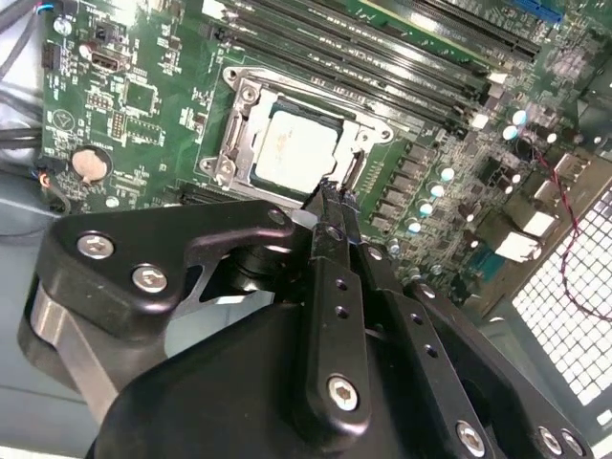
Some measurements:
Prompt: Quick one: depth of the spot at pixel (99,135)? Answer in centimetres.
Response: 22.2 cm

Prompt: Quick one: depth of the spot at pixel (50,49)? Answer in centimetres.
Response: 19.4 cm

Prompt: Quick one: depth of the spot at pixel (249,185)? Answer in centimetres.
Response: 23.4 cm

